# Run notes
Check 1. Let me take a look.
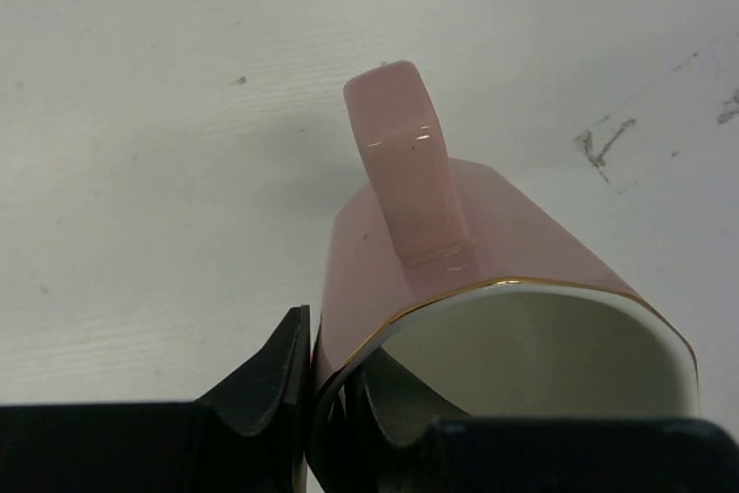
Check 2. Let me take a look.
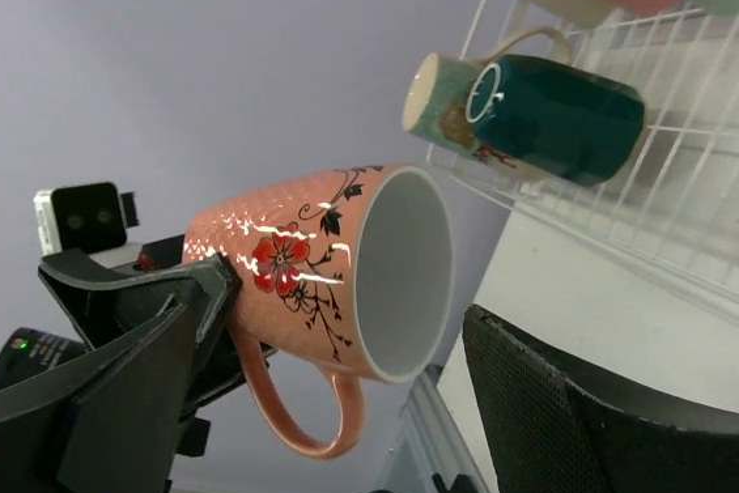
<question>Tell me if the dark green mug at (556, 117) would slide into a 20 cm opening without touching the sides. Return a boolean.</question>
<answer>true</answer>
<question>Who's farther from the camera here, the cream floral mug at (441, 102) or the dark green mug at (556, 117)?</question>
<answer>cream floral mug</answer>
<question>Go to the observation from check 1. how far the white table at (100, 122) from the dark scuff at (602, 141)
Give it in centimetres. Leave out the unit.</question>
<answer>27.9</answer>
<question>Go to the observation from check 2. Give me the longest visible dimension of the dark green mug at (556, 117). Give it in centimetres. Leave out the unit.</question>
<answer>12.8</answer>
